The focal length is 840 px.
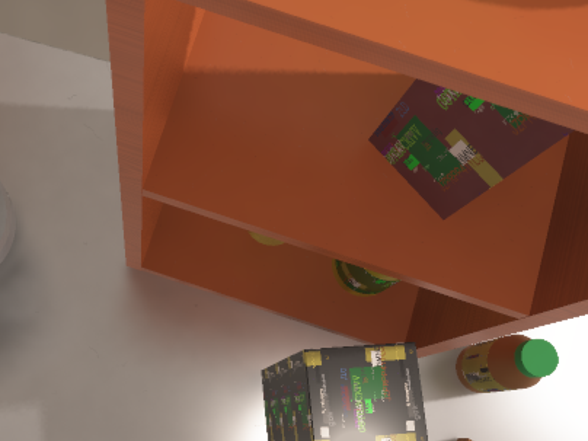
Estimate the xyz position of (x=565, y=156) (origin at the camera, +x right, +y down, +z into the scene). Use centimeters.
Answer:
(17.1, -4.1, 55.9)

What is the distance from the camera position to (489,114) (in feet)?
1.380

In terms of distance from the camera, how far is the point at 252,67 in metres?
0.538

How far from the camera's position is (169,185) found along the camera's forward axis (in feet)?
1.672

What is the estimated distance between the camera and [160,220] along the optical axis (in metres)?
0.761

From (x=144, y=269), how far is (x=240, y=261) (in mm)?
88

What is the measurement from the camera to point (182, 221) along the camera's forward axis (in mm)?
765

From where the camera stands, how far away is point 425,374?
2.578ft

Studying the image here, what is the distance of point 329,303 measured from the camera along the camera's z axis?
0.771 metres

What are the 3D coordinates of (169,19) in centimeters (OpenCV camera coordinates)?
(-5.5, -8.9, 37.0)

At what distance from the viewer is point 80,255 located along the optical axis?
2.476 feet

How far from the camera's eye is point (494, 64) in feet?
0.909

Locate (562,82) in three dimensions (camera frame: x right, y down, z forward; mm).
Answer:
(84, -44, 280)
